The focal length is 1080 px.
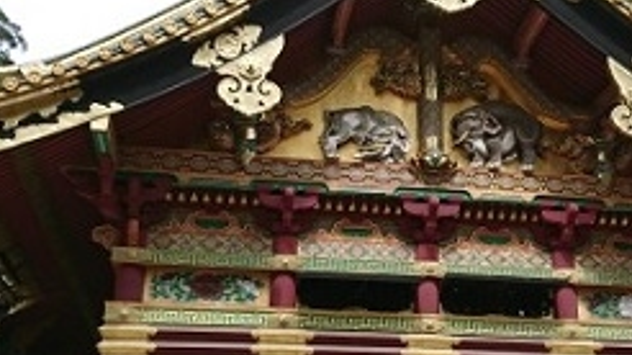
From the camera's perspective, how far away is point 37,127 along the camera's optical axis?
977 cm

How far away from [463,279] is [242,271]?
2.33 meters

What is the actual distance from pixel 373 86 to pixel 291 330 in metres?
2.83

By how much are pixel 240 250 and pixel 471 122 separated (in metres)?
2.88

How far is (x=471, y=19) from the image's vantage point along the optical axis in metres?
11.7

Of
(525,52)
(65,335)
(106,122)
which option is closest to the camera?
(106,122)

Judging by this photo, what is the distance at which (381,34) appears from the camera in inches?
465

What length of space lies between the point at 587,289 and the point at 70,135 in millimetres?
5496

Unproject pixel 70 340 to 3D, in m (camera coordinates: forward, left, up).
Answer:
(16.43, 3.70, -2.47)

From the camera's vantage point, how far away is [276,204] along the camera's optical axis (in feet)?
35.6

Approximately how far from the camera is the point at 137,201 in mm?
10694

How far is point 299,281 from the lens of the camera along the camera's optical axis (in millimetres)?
11289

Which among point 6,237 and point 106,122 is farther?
point 6,237

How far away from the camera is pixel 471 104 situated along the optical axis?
11.8 m

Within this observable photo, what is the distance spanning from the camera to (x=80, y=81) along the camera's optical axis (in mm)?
9883

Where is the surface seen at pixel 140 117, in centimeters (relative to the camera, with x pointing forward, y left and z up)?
(1056, 168, 57)

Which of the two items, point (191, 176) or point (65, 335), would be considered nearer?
point (191, 176)

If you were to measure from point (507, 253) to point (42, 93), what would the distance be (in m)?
4.96

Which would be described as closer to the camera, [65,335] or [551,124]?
[551,124]

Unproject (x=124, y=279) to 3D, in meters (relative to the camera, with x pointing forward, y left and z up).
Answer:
(10.54, 1.85, -0.99)

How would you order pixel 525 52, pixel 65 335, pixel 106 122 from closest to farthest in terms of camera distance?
pixel 106 122 < pixel 525 52 < pixel 65 335

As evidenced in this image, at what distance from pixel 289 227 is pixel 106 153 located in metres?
1.99

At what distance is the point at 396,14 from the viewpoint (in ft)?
38.4
